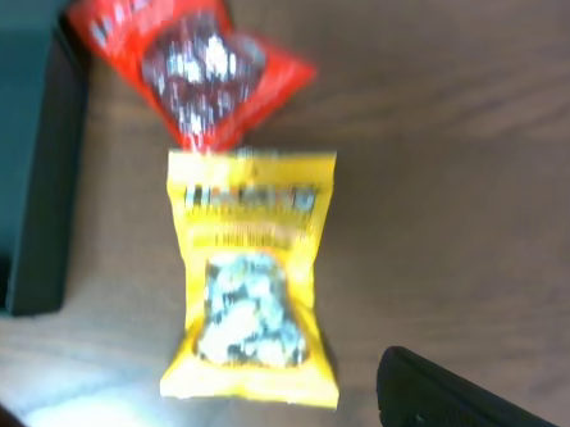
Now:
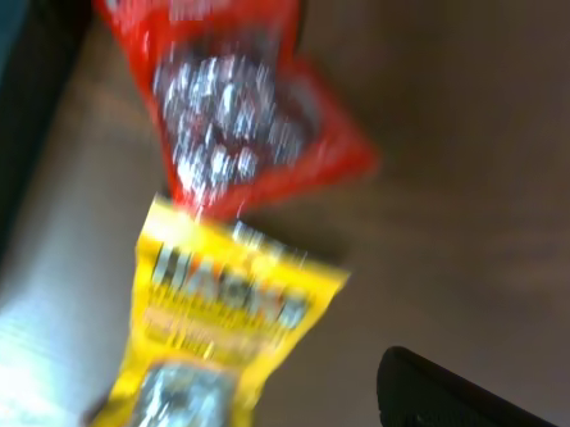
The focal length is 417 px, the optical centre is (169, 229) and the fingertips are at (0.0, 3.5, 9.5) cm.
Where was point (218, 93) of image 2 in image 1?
[187, 63]
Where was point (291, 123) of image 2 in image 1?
[245, 65]
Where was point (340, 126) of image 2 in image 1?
[280, 58]
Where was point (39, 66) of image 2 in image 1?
[64, 83]
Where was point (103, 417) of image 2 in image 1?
[184, 342]
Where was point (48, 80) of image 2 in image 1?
[72, 98]
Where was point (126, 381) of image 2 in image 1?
[193, 304]
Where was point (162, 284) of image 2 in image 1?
[194, 206]
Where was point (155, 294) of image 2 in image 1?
[191, 215]
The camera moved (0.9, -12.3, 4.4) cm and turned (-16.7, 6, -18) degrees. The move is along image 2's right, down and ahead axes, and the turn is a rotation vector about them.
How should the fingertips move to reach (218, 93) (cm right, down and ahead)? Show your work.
In image 1: (187, 63)
Lens distortion: small
With the camera's turn undone = (187, 63) rotated by (16.7, -6, 18) degrees = (224, -88)
Parallax in y = -88 − 93 = -181 px
Pixels from centre = -88 − 229 = -317 px
Depth = (focal length × move down − pixels from centre × move ahead) / parallax = (417 × (-12.3) − (-317) × 4.4) / (-181) = (-5129.1 − (-1394.8)) / (-181) = -3734.3 / (-181) = 20.6 cm
Right of the camera = (x − centre x) × depth / focal length = (218 − 169) × 20.6 / 417 = 2.4 cm
Down from the camera = (y − centre y) × depth / focal length = (93 − 229) × 20.6 / 417 = -6.7 cm
Offset = (right, down, depth) − fingertips = (2.4, -6.7, 20.6) − (0.0, 3.5, 9.5) = (2.4, -10.2, 11.1) cm
Between the fingers? no
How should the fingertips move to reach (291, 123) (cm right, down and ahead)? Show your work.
In image 1: (245, 65)
Lens distortion: small
With the camera's turn undone = (245, 65) rotated by (16.7, -6, 18) degrees = (284, -59)
Parallax in y = -59 − 123 = -182 px
Pixels from centre = -59 − 229 = -288 px
Depth = (focal length × move down − pixels from centre × move ahead) / parallax = (417 × (-12.3) − (-288) × 4.4) / (-182) = (-5129.1 − (-1267.2)) / (-182) = -3861.9 / (-182) = 21.2 cm
Right of the camera = (x − centre x) × depth / focal length = (291 − 169) × 21.2 / 417 = 6.2 cm
Down from the camera = (y − centre y) × depth / focal length = (123 − 229) × 21.2 / 417 = -5.4 cm
Offset = (right, down, depth) − fingertips = (6.2, -5.4, 21.2) − (0.0, 3.5, 9.5) = (6.2, -8.9, 11.7) cm
Between the fingers? no
